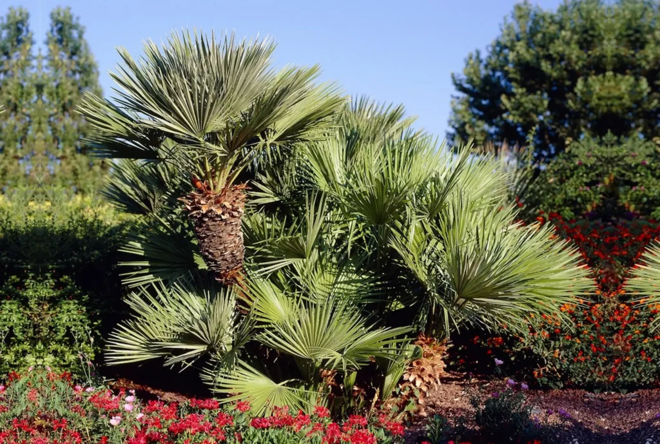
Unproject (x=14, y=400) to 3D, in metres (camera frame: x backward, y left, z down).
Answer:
(-5.11, 2.49, 1.41)

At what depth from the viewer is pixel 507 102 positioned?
68.7 feet

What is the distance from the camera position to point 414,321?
5.92 m

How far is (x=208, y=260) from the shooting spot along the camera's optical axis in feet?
17.9

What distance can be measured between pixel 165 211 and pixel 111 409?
8.36 feet

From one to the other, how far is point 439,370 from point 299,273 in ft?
5.28

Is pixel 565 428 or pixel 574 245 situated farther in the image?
pixel 574 245

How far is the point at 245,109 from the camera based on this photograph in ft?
17.3

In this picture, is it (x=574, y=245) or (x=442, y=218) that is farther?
(x=574, y=245)

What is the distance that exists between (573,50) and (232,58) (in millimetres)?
17604

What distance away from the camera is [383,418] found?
18.2 feet

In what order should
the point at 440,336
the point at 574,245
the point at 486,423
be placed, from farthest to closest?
the point at 574,245 → the point at 440,336 → the point at 486,423

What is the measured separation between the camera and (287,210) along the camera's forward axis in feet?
20.6

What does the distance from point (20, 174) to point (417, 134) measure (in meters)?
11.7

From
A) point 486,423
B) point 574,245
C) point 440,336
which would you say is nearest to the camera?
point 486,423

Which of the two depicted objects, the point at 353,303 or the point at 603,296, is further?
the point at 603,296

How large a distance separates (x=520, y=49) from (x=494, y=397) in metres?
18.1

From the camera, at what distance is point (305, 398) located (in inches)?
217

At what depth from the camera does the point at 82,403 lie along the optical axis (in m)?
5.01

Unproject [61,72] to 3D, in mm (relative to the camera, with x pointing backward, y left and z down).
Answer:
(-17688, 7337, -4087)

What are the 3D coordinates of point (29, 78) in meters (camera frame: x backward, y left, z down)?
(-14.90, 6.91, -3.29)

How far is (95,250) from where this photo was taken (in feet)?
22.7

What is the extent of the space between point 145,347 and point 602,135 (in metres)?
18.7
